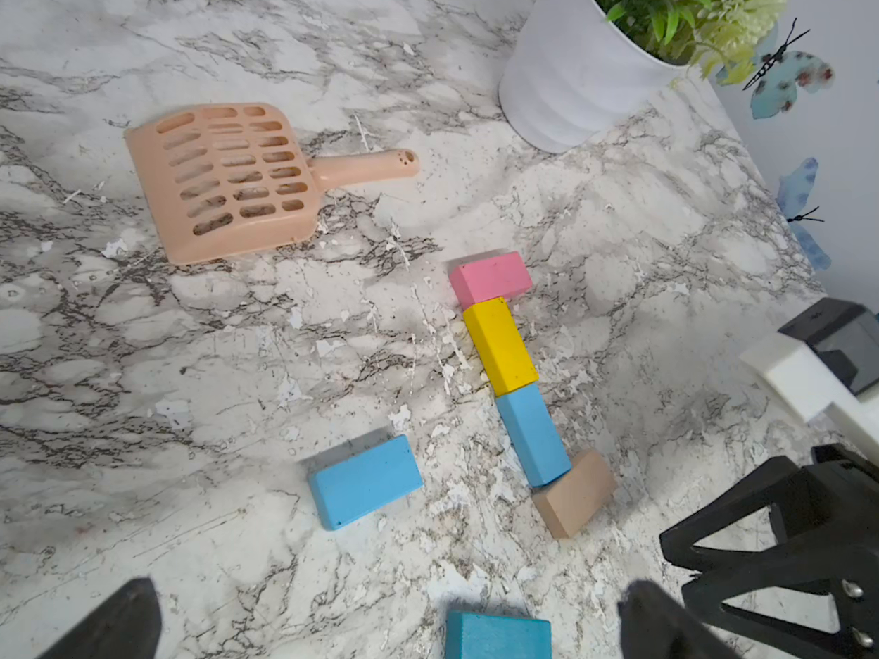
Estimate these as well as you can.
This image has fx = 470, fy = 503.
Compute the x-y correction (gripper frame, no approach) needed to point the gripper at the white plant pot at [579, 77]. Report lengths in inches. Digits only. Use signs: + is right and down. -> (5.9, -3.4)
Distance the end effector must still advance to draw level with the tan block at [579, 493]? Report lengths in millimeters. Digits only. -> 167
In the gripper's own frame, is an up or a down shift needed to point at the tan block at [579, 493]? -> down
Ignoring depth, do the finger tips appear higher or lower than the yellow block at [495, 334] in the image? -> lower
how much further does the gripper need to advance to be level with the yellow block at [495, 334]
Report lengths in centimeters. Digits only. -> 22.2
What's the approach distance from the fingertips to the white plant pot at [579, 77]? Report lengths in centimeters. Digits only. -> 35.0
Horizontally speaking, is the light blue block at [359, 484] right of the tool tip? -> no
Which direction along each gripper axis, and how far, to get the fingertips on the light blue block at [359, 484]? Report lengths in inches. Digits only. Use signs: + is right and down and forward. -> (-0.6, 3.7, 5.0)
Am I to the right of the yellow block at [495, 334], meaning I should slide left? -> no
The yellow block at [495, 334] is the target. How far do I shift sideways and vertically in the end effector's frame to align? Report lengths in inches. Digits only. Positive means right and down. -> (2.9, 2.3)
